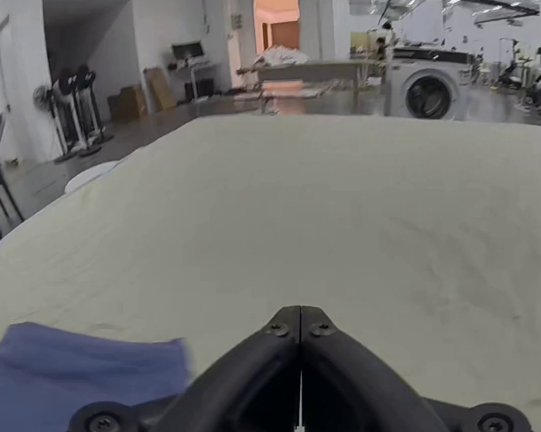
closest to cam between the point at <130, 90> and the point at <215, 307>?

point at <215, 307>

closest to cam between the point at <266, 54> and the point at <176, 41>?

point at <266, 54>

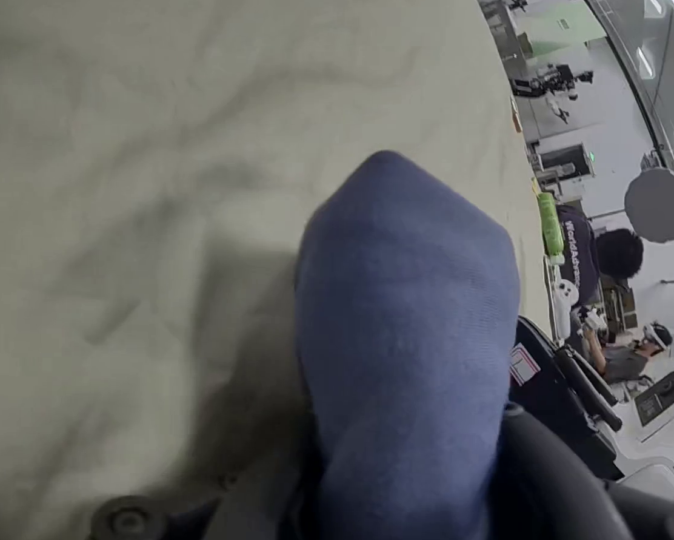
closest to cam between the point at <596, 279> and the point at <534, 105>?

point at <596, 279>

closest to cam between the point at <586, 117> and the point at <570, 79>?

point at <570, 79>

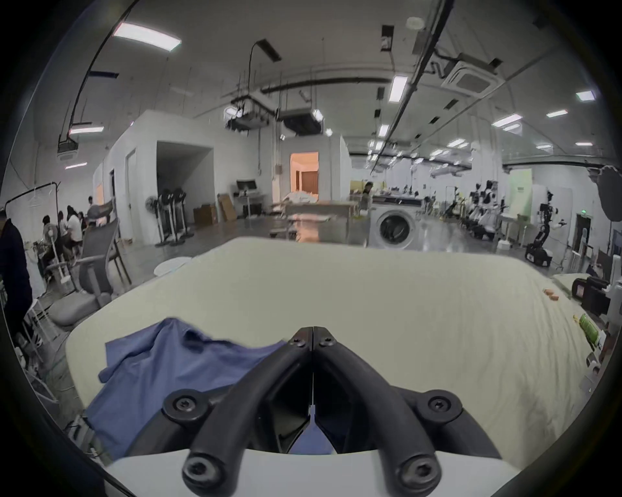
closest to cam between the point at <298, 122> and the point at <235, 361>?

point at <235, 361>

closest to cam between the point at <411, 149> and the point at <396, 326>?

point at <396, 326>

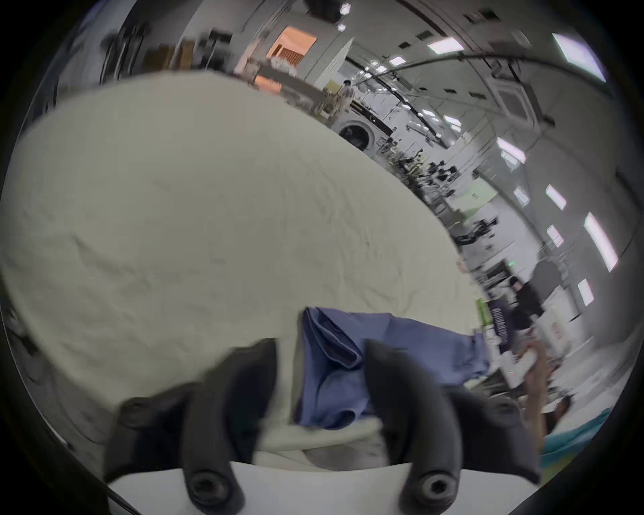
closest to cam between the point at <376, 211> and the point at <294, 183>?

point at <294, 183>

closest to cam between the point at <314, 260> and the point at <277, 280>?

point at <277, 280>

